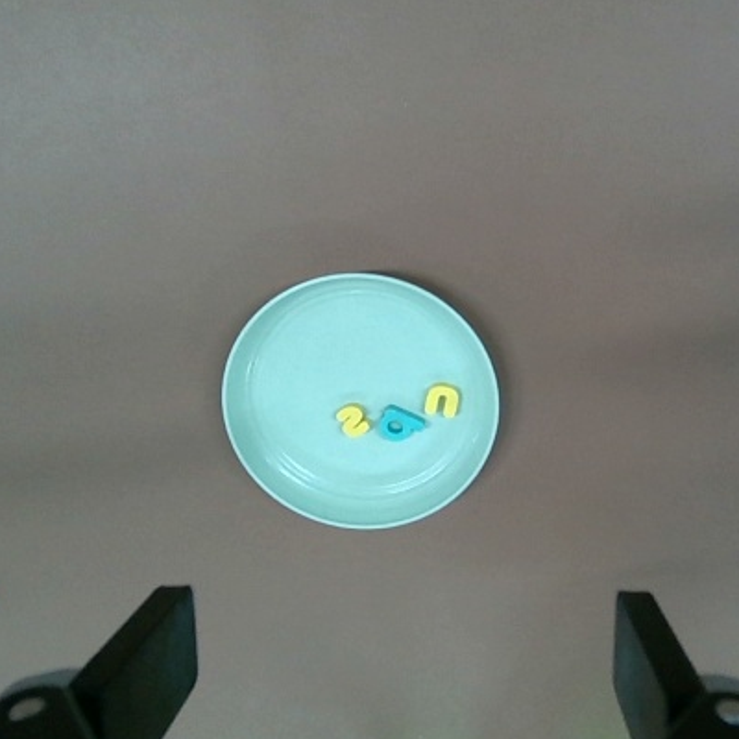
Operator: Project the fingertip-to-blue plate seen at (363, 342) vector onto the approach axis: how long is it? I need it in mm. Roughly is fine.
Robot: 363 millimeters ahead.
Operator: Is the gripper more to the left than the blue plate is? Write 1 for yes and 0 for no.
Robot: 0
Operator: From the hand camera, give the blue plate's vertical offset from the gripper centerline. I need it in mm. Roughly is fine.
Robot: 21 millimeters up in the tool frame.
